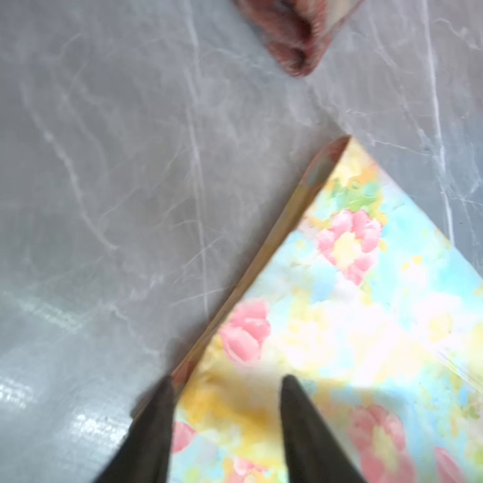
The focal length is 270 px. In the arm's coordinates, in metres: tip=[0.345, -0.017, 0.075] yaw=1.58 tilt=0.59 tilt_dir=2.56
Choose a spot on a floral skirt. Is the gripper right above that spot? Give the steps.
Floral skirt: pixel (396, 334)
Spot straight below the gripper: (186, 334)
Gap right in the image ≈ 0.134 m
Gap up in the image ≈ -0.008 m
Image right, in the arm's axes = (cos(yaw), sin(yaw)) = (cos(1.58), sin(1.58)) = (-0.009, 1.000)
Image up, in the arm's axes = (-sin(yaw), cos(yaw)) = (-1.000, -0.009)
Move = gap right × image right + gap up × image up = 0.134 × (-0.009, 1.000) + (-0.008) × (-1.000, -0.009) = (0.007, 0.134) m
New position = tip + move = (0.345, -0.017) + (0.007, 0.134) = (0.352, 0.117) m
Distance to move = √(0.007² + 0.134²) = 0.134 m
Lined up (within 0.02 m)? 0.134 ≥ 0.02, so no
